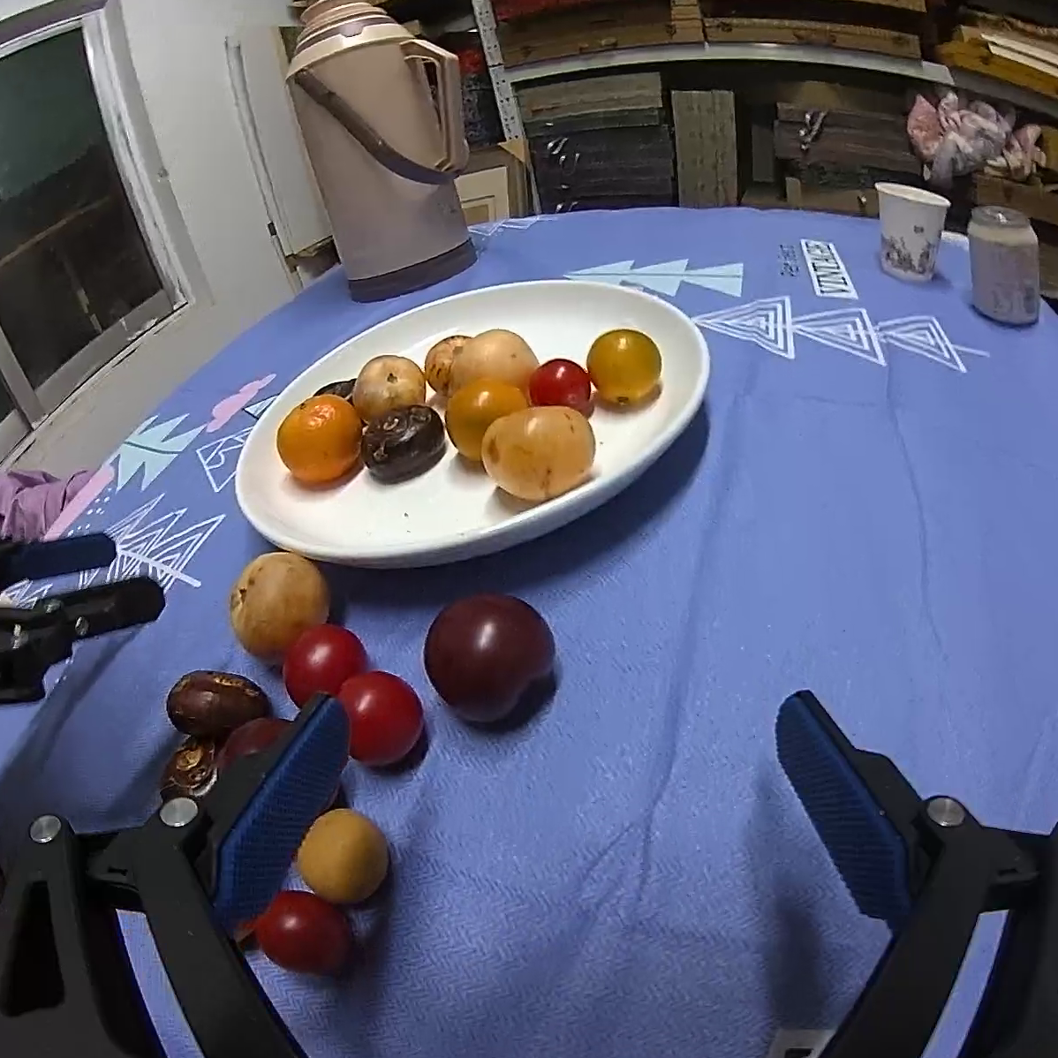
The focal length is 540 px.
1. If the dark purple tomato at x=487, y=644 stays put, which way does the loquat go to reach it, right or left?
right
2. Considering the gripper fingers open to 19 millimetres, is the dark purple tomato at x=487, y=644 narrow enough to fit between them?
no
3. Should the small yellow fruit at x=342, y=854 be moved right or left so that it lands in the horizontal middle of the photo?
right
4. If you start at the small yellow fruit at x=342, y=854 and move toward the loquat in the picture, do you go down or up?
up
